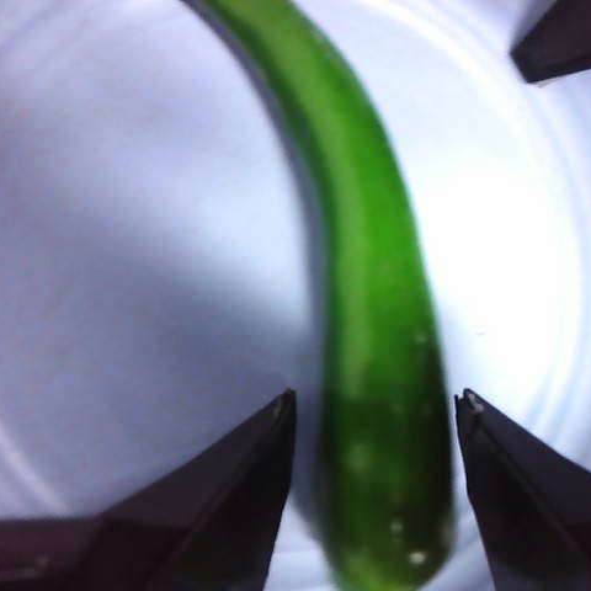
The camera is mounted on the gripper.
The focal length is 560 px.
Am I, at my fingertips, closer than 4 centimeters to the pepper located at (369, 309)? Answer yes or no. no
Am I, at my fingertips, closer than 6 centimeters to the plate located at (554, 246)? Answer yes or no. no
